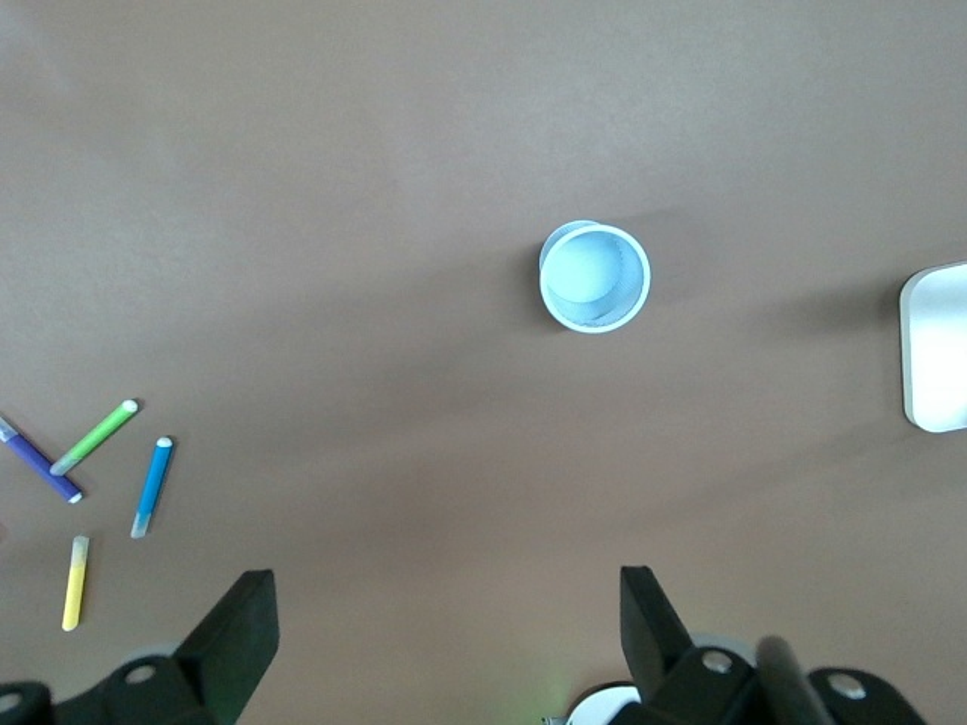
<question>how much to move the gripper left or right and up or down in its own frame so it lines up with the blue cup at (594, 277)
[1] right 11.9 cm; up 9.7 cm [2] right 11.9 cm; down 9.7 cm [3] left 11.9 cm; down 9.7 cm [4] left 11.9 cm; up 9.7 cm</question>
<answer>1</answer>
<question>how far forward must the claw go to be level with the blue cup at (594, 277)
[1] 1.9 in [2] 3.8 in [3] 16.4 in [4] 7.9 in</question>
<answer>3</answer>
